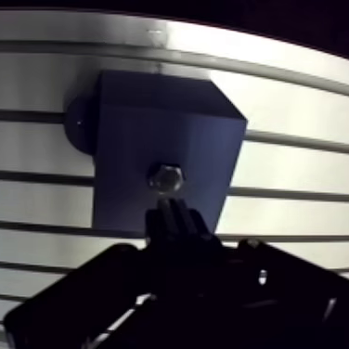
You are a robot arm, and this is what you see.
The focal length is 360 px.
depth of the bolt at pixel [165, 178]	0.183 m.
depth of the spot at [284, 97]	0.252 m.
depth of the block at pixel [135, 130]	0.171 m.
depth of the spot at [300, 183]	0.296 m.
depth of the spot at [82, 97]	0.223 m.
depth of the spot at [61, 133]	0.239 m.
